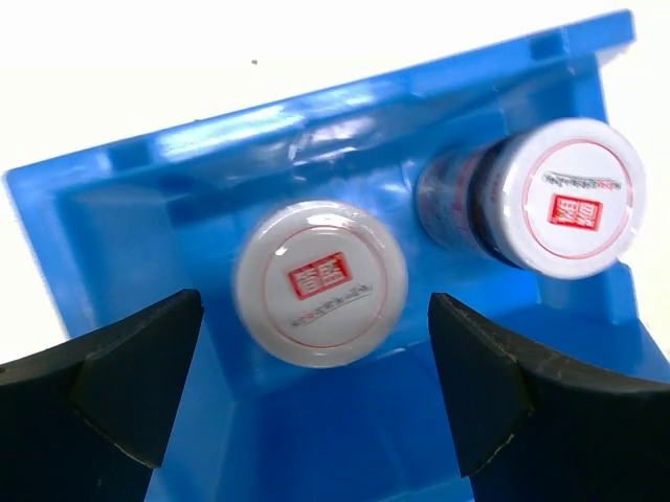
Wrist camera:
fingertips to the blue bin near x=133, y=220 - 3.4 in
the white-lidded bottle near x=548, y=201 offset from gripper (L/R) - right by 3.5 in
